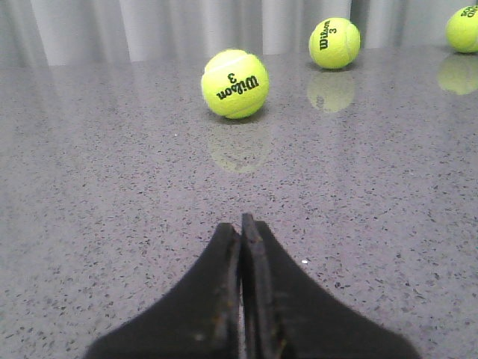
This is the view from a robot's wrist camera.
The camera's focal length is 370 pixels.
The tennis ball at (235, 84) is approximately 66 mm in width.
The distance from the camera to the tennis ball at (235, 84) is 343 mm.
